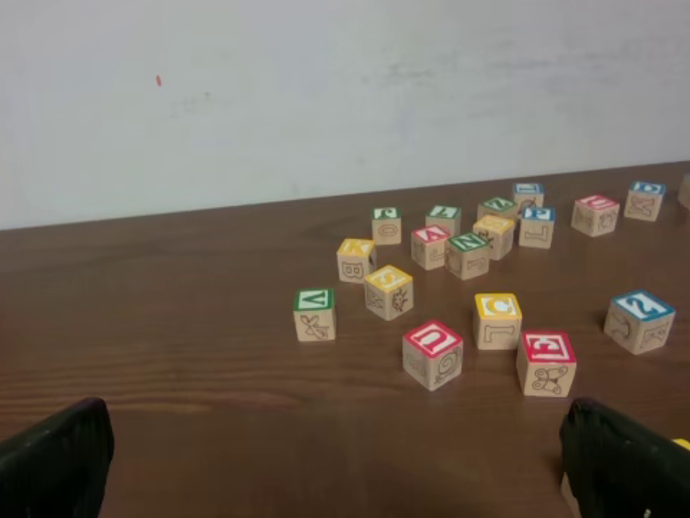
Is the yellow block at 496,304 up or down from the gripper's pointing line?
Down.
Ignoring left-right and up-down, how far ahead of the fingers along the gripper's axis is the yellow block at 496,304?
22.1cm.
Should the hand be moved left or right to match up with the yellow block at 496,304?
Right.
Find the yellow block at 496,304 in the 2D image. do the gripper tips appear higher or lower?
Lower.
